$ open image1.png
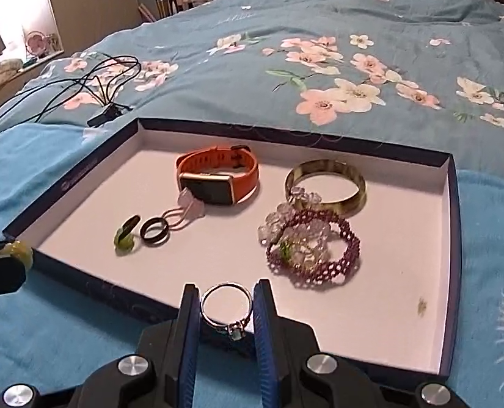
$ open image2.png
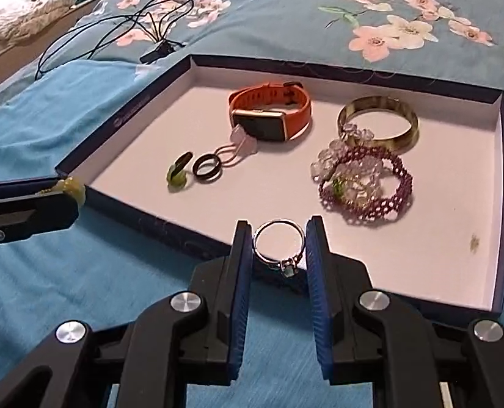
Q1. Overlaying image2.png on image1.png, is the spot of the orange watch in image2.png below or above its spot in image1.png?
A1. above

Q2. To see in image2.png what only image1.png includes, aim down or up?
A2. up

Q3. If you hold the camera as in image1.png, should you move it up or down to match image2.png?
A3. down

